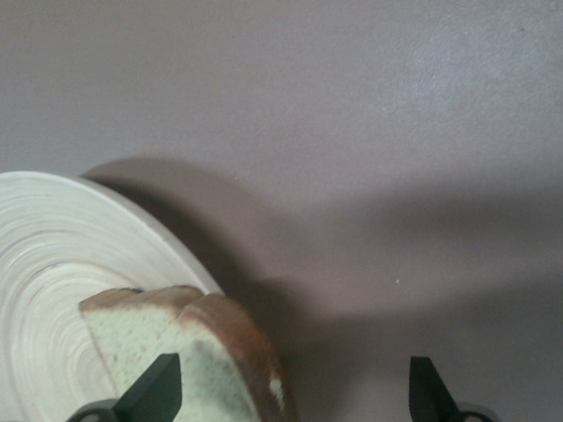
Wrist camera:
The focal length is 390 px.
Along the tool axis, the plate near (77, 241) sits beyond the tool tip by 7.6 cm.
The bread sits 16.5 cm from the camera.
Relative to the jaws, the side-to-side position of the bread is 2.6 cm left.
The left-right offset of the plate with respect to the end effector is 13.8 cm left.
